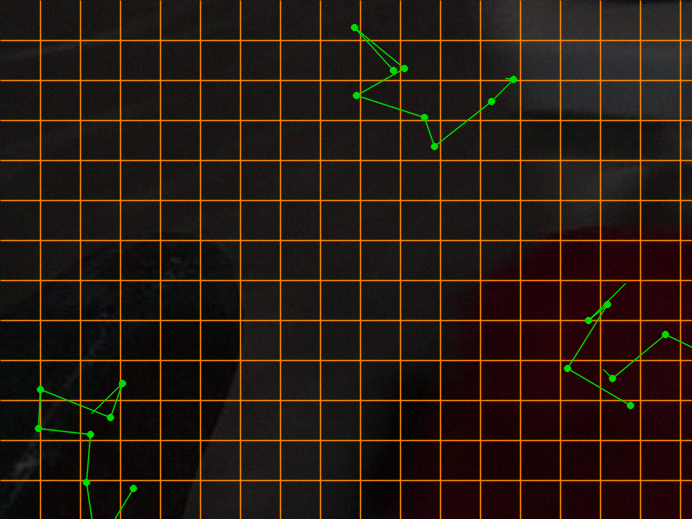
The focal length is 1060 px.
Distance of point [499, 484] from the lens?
26.2 cm

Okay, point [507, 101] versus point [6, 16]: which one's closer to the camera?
point [6, 16]

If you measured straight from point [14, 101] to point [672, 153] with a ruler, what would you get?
18.2 cm

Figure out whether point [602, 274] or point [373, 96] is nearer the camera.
point [602, 274]

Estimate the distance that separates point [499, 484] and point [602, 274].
7.3 cm

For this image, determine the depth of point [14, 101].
26.6 cm

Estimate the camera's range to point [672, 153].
30.5 cm

